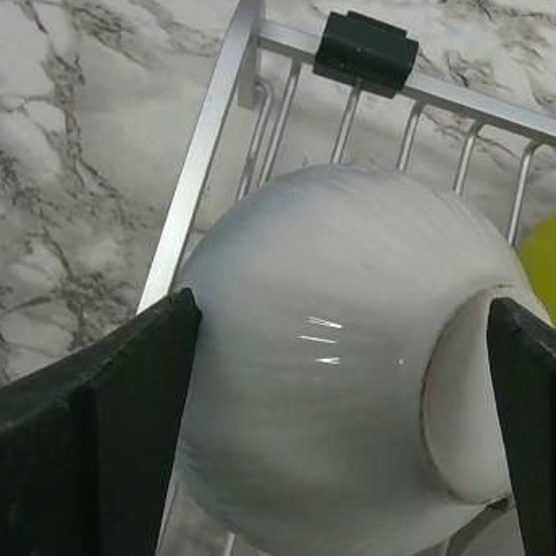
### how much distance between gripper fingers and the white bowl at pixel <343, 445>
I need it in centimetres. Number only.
3.0

